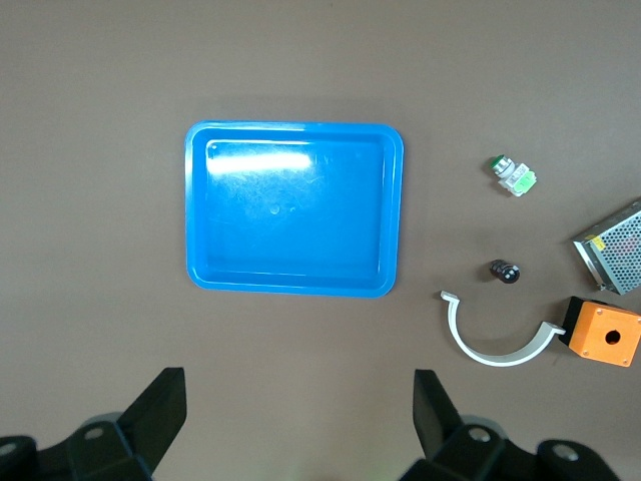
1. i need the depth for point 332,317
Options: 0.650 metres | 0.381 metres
0.650 metres
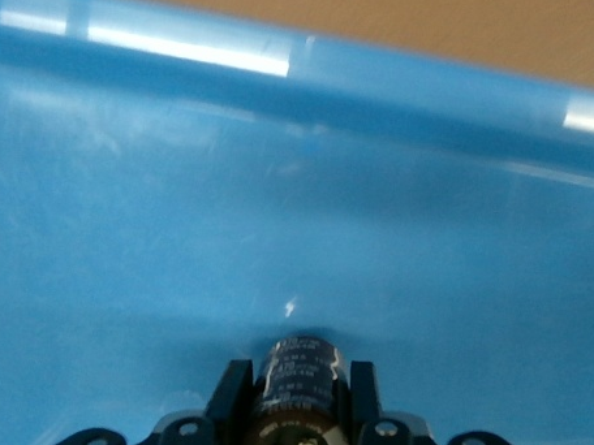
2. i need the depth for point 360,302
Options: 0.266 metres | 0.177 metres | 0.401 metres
0.177 metres
